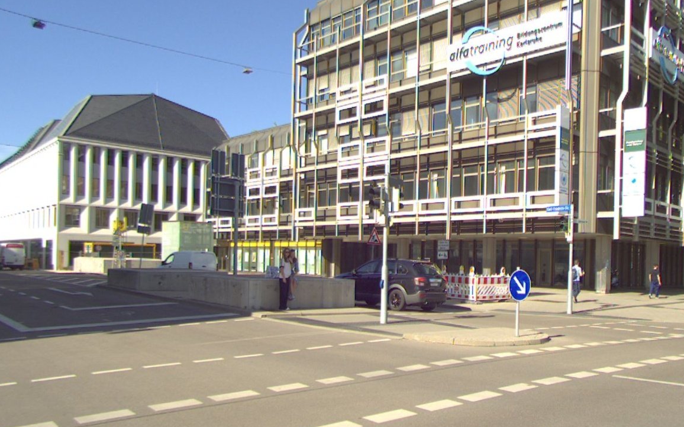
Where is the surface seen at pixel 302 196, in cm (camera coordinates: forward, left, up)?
(5142, 333, 139)

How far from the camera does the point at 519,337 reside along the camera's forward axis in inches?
421

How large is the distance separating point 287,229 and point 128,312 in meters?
36.2

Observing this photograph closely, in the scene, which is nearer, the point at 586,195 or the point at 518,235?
the point at 586,195

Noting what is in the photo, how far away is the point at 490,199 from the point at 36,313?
23366 millimetres

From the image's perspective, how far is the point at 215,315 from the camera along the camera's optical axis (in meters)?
15.0

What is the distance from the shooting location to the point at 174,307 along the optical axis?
16888 millimetres

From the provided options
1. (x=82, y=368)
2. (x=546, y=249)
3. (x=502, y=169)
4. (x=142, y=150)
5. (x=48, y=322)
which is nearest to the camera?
(x=82, y=368)

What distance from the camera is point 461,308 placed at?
20.6 meters

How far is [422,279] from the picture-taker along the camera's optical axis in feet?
60.6

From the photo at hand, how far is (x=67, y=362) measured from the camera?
28.5 ft

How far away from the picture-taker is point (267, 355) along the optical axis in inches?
362

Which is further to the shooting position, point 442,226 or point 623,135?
point 442,226

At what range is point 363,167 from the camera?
3991cm

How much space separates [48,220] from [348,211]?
3754 centimetres

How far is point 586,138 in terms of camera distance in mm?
29456

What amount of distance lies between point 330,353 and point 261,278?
718cm

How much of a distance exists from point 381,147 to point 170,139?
37.7m

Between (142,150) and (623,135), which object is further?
(142,150)

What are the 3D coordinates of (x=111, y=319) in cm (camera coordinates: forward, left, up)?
(1422, 548, -246)

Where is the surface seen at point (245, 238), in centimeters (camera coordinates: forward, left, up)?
(5486, 879, -224)

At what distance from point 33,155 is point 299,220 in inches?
1576

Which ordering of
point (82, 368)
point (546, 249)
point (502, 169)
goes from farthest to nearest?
1. point (546, 249)
2. point (502, 169)
3. point (82, 368)
